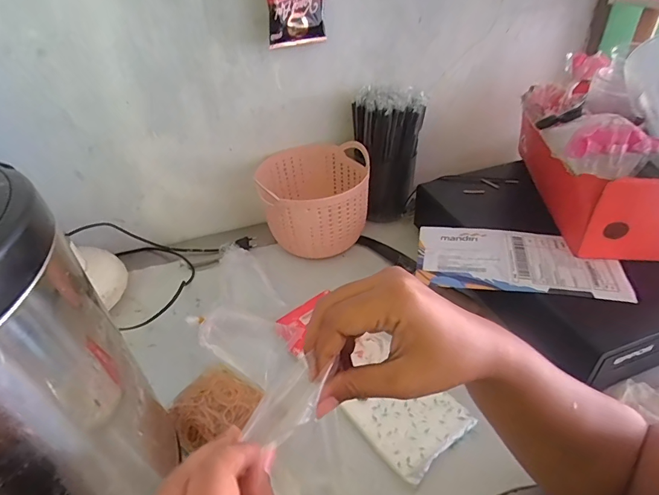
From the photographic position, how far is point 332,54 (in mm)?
609

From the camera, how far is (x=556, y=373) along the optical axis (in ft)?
0.974

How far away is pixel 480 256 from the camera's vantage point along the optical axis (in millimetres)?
513

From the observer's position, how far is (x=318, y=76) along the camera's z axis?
63.3 cm

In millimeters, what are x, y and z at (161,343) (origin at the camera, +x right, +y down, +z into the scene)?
(-228, 130, 550)

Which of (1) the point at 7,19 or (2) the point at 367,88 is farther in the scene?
(2) the point at 367,88

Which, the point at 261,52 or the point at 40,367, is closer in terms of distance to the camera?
the point at 40,367

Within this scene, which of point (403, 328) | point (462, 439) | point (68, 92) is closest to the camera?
point (403, 328)

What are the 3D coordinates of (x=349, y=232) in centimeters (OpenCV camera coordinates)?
(3.1, -2.4, 63.2)

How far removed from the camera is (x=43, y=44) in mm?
516

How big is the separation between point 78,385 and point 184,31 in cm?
47.8

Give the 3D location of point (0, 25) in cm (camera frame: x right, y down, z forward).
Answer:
(-39.9, -26.9, 49.1)

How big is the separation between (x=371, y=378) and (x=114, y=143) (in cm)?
55.4

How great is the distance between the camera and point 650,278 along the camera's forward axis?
46.9 centimetres

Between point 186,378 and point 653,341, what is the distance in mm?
525

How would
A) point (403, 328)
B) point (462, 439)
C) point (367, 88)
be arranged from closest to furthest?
point (403, 328), point (462, 439), point (367, 88)

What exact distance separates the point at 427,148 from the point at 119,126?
659 mm

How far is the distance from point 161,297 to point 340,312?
0.456 m

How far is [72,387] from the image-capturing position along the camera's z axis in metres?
0.257

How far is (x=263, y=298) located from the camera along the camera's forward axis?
0.570 metres

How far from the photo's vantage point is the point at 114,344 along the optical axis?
297 millimetres

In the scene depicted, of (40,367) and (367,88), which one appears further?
(367,88)

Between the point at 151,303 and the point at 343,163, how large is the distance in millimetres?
384
